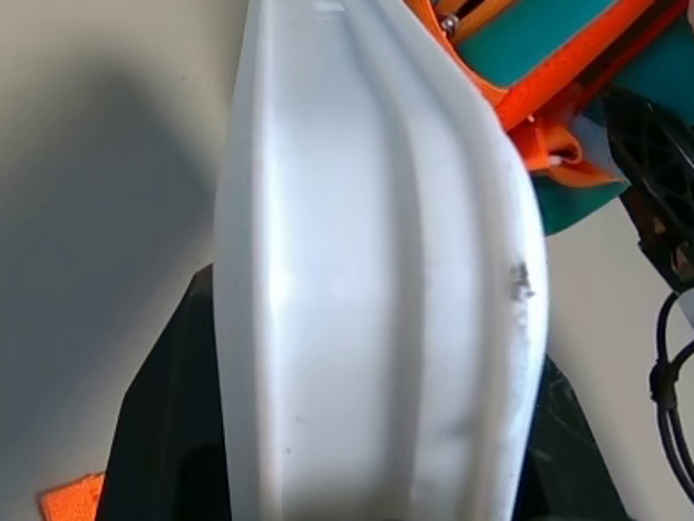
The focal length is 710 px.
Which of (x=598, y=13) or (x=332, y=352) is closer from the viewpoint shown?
(x=332, y=352)

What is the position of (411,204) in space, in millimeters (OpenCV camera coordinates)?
(7, -6, 74)

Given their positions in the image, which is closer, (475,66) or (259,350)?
(259,350)

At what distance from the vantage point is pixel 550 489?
0.249ft

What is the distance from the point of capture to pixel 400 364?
7.2cm

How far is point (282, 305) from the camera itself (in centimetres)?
7.1

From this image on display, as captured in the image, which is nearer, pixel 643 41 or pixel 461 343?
pixel 461 343

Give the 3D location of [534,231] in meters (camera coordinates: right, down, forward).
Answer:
(0.019, -0.003, 0.074)

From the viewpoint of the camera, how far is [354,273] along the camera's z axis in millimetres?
72

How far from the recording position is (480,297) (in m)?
0.07

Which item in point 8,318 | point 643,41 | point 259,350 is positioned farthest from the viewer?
point 643,41

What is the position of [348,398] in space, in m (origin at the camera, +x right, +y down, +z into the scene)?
(0.000, 0.014, 0.072)

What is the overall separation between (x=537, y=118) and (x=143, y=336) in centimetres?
20.0

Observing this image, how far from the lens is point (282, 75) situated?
0.09 meters

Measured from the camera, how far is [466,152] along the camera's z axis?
0.08 metres

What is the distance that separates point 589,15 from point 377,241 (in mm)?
231

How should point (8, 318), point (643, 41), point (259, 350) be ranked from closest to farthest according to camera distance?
1. point (259, 350)
2. point (8, 318)
3. point (643, 41)

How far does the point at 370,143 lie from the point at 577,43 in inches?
9.72

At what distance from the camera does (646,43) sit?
0.30 metres

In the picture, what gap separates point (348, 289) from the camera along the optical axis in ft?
0.23

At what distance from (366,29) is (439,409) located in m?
0.05
